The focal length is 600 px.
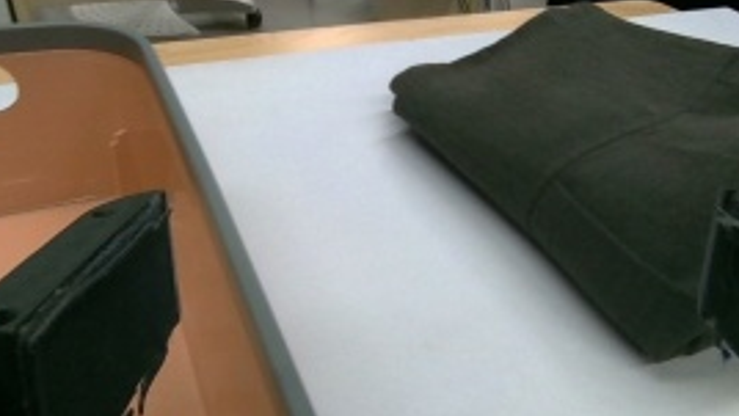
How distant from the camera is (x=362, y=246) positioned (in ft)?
0.932

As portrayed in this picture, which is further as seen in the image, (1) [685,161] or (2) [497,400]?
(1) [685,161]

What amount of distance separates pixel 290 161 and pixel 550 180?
5.67 inches

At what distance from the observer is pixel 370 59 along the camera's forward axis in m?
0.462

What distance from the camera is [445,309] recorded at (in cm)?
25.4

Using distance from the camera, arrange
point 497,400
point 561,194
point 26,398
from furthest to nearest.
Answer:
point 561,194 > point 497,400 > point 26,398

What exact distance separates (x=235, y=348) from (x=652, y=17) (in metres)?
0.597

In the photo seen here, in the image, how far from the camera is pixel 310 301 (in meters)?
0.253

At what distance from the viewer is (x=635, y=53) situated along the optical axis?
13.86 inches

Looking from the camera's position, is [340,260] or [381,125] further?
[381,125]

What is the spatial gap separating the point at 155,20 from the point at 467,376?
182.4 centimetres

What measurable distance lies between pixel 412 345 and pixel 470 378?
2.6 cm

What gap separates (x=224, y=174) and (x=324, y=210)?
62 millimetres

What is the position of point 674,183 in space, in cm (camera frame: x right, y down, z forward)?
(12.3, -1.0, 24.0)

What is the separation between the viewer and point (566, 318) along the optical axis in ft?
0.837

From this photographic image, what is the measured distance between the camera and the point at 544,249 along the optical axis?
0.279m

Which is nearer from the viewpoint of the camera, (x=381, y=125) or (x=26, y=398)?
(x=26, y=398)

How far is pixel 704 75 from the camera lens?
1.079 ft

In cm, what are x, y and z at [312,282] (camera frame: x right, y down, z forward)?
(-2.4, 3.2, 26.2)

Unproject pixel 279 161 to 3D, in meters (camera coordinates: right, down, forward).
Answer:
(-0.050, -0.027, 0.337)

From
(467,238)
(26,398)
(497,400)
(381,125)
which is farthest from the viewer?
(381,125)

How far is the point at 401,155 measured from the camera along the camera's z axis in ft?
1.152

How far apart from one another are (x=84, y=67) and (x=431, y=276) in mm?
177
